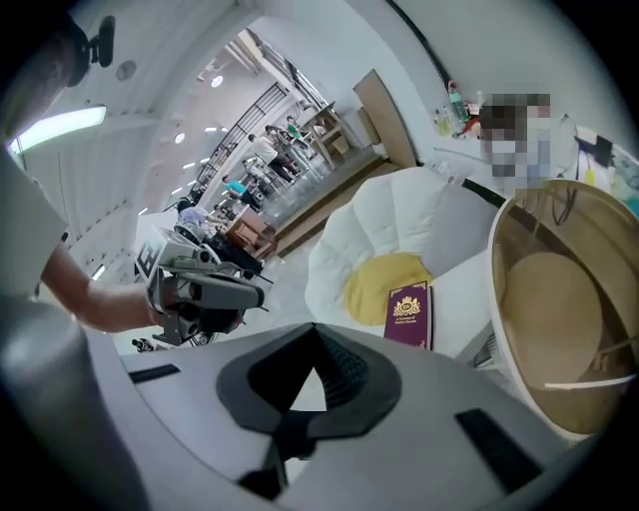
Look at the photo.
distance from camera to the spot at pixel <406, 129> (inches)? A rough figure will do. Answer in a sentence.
From where the picture was taken, the spot at pixel <406, 129> is about 39 inches away.
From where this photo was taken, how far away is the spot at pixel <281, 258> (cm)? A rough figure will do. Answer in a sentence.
From the viewpoint of this photo, the spot at pixel <281, 258> is 202 centimetres away.
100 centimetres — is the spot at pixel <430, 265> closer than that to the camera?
Yes.
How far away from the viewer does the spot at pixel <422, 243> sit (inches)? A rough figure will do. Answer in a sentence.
The spot at pixel <422, 243> is at a depth of 23 inches.
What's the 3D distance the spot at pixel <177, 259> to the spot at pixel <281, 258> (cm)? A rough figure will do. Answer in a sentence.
Going straight from the spot at pixel <177, 259> to the spot at pixel <281, 258> covers 188 centimetres.
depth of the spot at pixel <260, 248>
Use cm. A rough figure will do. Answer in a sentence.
Along the camera's viewing axis, the spot at pixel <260, 248> is 235 centimetres out.
